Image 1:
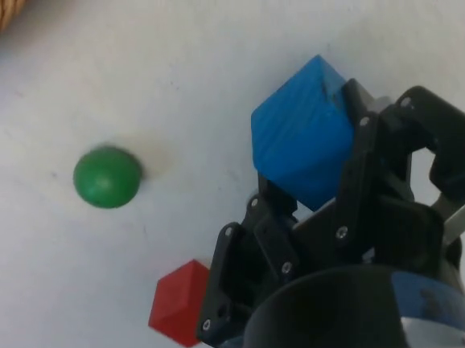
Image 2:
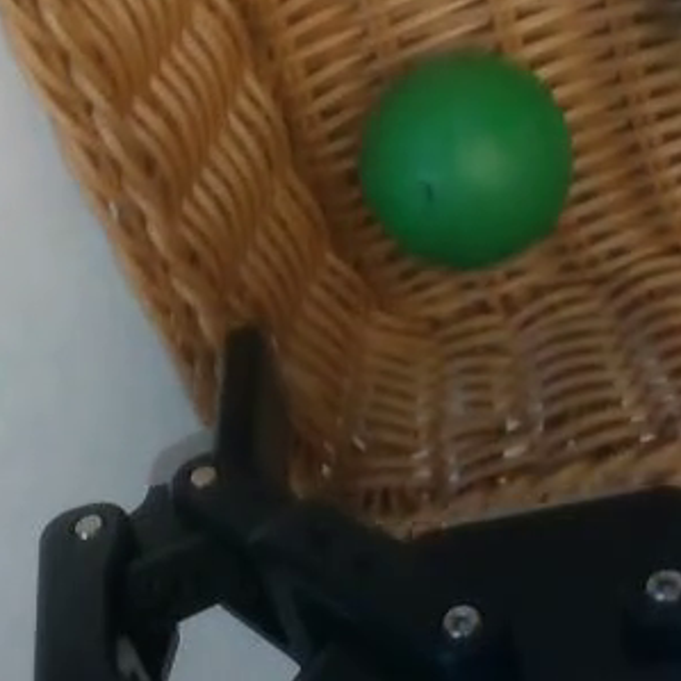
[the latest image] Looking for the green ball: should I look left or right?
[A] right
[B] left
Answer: [A] right
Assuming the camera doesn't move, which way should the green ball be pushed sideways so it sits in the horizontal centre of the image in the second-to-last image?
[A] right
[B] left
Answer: [A] right
